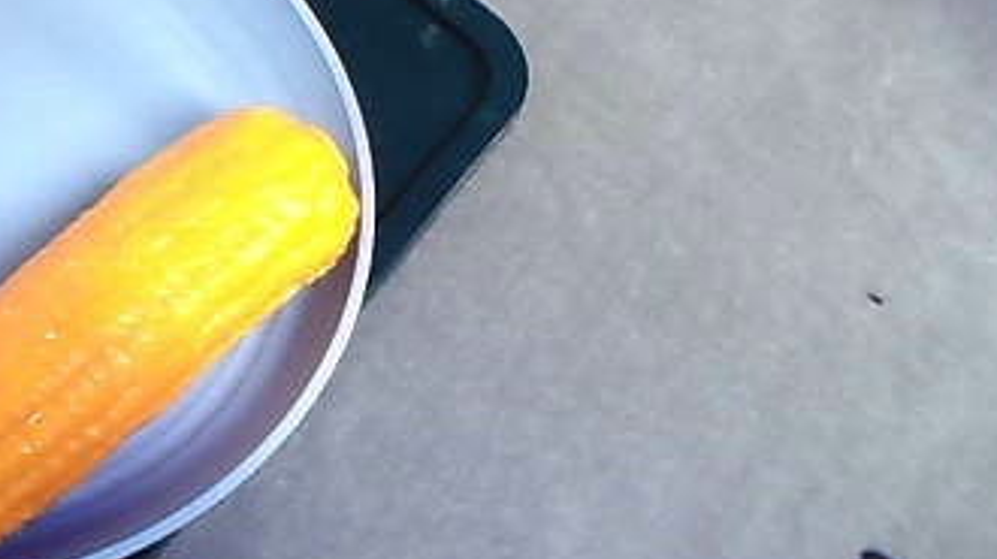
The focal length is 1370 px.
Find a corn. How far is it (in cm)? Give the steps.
Pixel: (212, 234)
Opposite edges: (21, 270), (149, 418)
Size in pixels = sqrt((149 - 21)**2 + (418 - 270)**2) = 196 px
True size ~ 4.2 cm
Depth = focal length * true size / size in pixels = 1370 * 4.2 / 196 = 29.4 cm
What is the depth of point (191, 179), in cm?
30.6
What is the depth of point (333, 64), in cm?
33.9
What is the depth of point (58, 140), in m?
0.353
